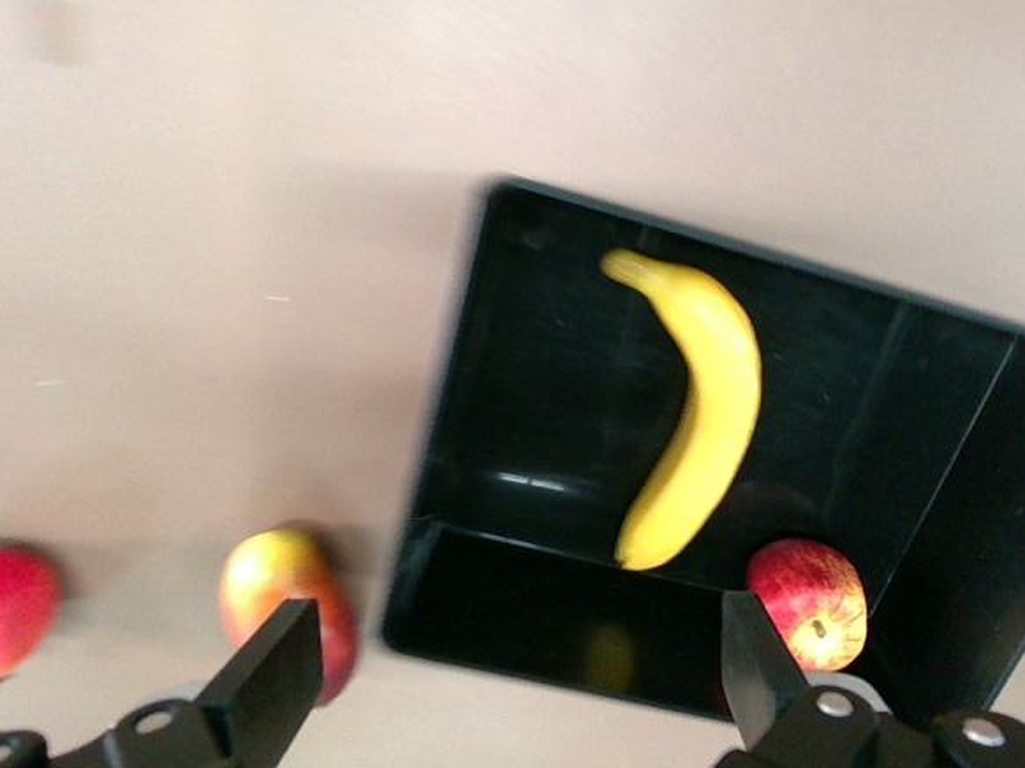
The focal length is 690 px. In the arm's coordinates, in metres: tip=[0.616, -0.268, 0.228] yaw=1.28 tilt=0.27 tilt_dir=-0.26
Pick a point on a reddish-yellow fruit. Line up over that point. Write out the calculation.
Reddish-yellow fruit: at (807, 587)
Where the gripper would land: (546, 319)
Error right in the picture ~ 0.146 m
Error up in the picture ~ -0.147 m
Picture right, in the arm's axes = (cos(yaw), sin(yaw)) = (cos(1.28), sin(1.28)) = (0.287, 0.958)
Picture up, in the arm's axes = (-sin(yaw), cos(yaw)) = (-0.958, 0.287)
Move = error right * picture right + error up * picture up = 0.146 * (0.287, 0.958) + (-0.147) * (-0.958, 0.287) = (0.183, 0.098) m
Target = tip + move = (0.616, -0.268) + (0.183, 0.098) = (0.799, -0.170) m
Distance to move = sqrt(0.183**2 + 0.098**2) = 0.208 m
Lined up already (within 0.02 m)? 0.208 >= 0.02, so no
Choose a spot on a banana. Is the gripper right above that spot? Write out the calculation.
Banana: at (701, 317)
Where the gripper would land: (546, 319)
Error right in the picture ~ 0.080 m
Error up in the picture ~ 0.010 m
Picture right, in the arm's axes = (cos(yaw), sin(yaw)) = (cos(1.28), sin(1.28)) = (0.287, 0.958)
Picture up, in the arm's axes = (-sin(yaw), cos(yaw)) = (-0.958, 0.287)
Move = error right * picture right + error up * picture up = 0.080 * (0.287, 0.958) + 0.010 * (-0.958, 0.287) = (0.013, 0.080) m
Target = tip + move = (0.616, -0.268) + (0.013, 0.080) = (0.629, -0.188) m
Distance to move = sqrt(0.013**2 + 0.080**2) = 0.081 m
Lined up (within 0.02 m)? 0.081 >= 0.02, so no
